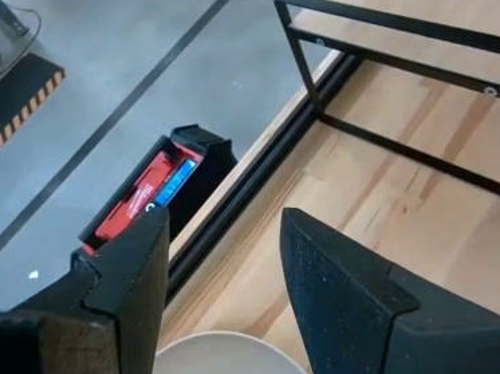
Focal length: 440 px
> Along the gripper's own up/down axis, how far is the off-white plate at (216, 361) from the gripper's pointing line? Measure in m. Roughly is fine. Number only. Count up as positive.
-0.26
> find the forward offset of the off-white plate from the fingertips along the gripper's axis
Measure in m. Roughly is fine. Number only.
0.21
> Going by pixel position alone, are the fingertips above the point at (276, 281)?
yes
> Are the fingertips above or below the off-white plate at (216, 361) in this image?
above
